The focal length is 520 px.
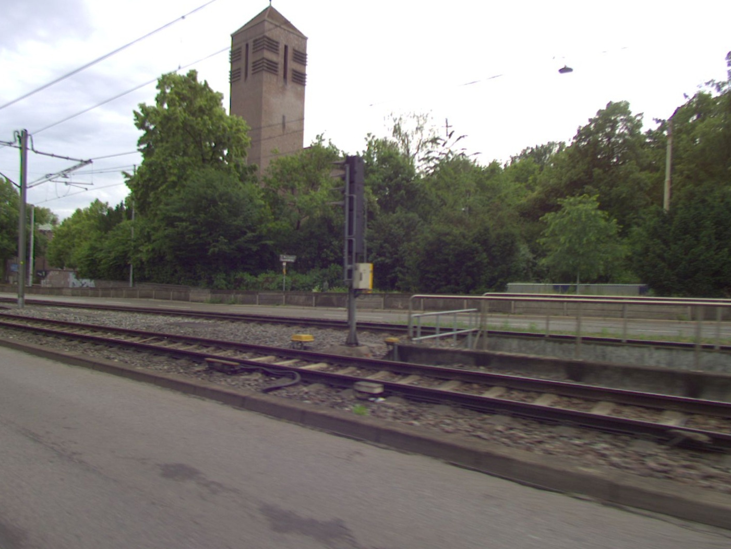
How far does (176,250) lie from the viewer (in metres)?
34.6

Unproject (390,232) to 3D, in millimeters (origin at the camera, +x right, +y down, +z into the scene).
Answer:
(1537, -2614, 33458)

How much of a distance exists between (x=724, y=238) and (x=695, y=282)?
202cm

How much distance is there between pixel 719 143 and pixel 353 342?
3258 cm

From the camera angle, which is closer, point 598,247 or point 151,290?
point 598,247

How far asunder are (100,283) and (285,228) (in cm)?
2296

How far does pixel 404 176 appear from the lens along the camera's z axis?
1695 inches

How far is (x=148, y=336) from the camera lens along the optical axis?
44.0 ft

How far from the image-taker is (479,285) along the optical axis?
30112 mm

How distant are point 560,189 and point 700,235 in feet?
84.0

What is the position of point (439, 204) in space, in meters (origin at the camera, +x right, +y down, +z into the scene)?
(6.43, -6.03, 46.60)

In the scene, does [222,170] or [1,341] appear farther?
[222,170]

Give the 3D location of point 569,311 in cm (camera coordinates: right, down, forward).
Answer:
(837, 146, 2214)

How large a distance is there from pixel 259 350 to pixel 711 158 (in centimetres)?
3254

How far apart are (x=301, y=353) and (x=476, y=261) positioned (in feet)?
56.6

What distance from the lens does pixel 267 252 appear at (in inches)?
1464

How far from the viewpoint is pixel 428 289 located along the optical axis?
28316 millimetres

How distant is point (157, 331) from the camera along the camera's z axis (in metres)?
14.1

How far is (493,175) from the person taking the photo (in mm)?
57655

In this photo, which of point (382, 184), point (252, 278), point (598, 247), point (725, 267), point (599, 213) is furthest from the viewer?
point (382, 184)

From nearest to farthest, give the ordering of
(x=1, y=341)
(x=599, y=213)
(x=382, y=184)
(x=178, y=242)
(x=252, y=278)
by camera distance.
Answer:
(x=1, y=341), (x=599, y=213), (x=178, y=242), (x=252, y=278), (x=382, y=184)

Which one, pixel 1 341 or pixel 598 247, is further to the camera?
pixel 598 247

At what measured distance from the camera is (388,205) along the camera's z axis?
43.2 m
